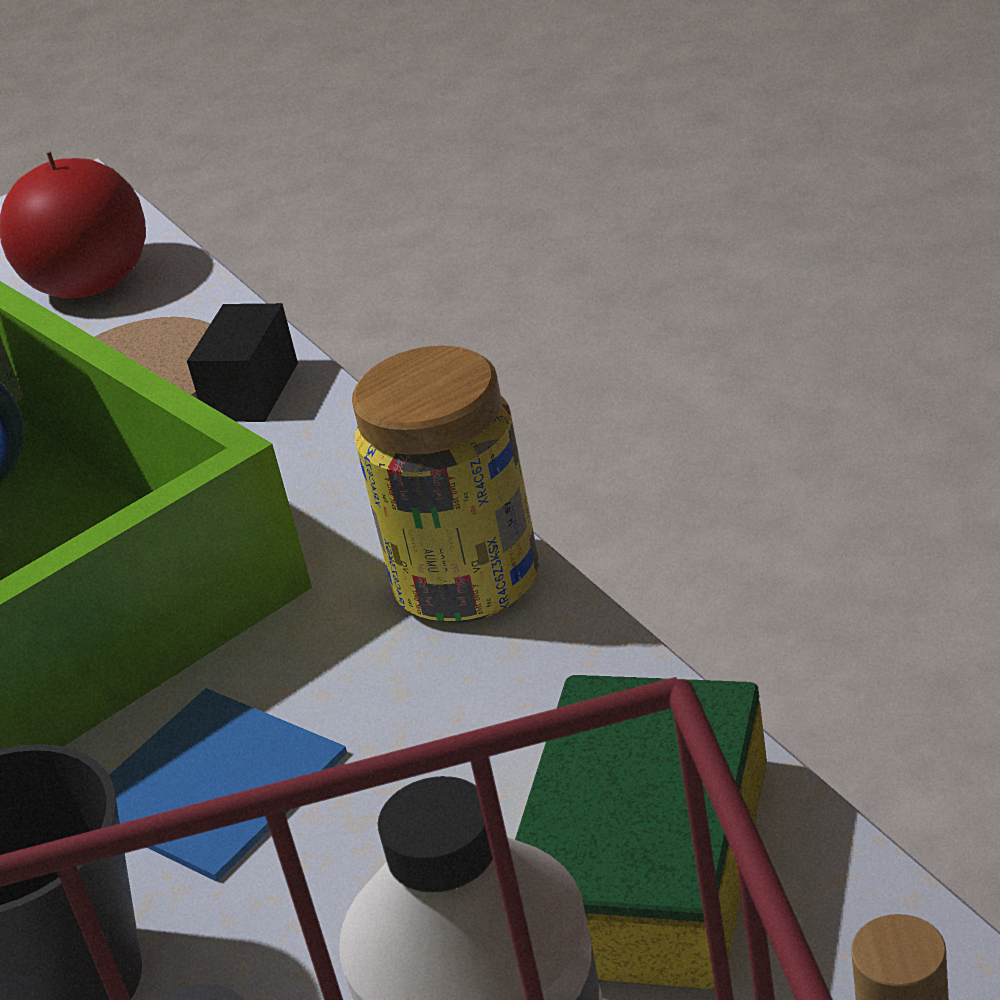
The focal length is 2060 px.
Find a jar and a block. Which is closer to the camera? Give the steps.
Jar: pixel (445, 483), depth ≈ 78.9 cm
Block: pixel (244, 360), depth ≈ 96.3 cm
Depths: 78.9 < 96.3
Answer: jar
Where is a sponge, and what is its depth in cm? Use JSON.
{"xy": [643, 829], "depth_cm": 67.3}
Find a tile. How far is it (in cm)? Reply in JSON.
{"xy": [212, 767], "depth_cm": 78.5}
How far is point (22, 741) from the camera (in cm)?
80.0
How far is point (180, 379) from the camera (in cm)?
101.9
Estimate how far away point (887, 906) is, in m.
0.681
